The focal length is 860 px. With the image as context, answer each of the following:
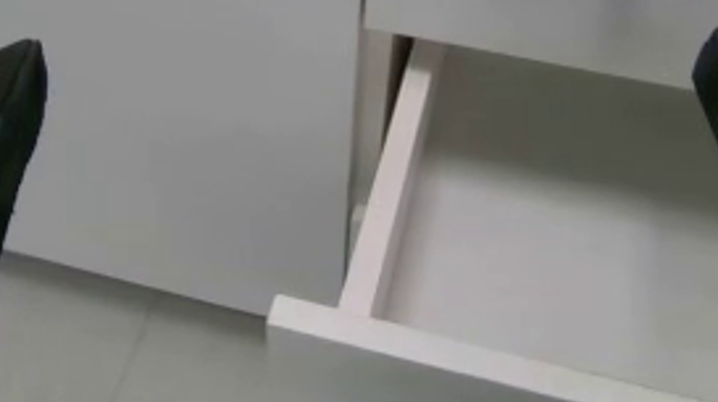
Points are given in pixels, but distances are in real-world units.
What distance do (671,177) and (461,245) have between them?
0.632 feet

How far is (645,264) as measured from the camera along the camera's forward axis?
0.677 m

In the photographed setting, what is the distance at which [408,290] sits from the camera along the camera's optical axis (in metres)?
0.654

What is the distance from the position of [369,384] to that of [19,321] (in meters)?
0.656

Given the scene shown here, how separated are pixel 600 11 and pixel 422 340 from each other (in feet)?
0.739

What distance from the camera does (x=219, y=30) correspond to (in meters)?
0.586

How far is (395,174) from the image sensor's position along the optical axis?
21.37 inches

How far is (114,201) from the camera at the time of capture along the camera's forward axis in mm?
788

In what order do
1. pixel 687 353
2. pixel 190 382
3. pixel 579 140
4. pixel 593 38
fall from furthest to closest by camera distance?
pixel 190 382 > pixel 579 140 > pixel 687 353 > pixel 593 38

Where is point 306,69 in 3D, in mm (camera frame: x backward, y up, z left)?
(-598, 93, 38)

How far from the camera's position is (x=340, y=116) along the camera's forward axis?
2.064 feet

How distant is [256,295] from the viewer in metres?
0.859

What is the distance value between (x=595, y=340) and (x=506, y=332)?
6.4cm

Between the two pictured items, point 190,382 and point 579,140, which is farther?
point 190,382

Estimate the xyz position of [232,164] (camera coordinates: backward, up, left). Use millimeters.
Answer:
(-704, 31, 105)

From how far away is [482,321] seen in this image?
643 mm

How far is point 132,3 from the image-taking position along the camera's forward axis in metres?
0.585

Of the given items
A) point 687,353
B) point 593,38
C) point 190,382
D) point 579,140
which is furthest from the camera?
point 190,382

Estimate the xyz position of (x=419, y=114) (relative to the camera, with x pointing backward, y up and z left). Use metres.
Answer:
(-0.570, 0.058, -0.039)

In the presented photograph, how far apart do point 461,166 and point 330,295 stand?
0.643ft

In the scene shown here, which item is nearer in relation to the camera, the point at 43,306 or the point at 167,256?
the point at 167,256

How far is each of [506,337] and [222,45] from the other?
29.2 centimetres

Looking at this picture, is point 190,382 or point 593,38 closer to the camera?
point 593,38
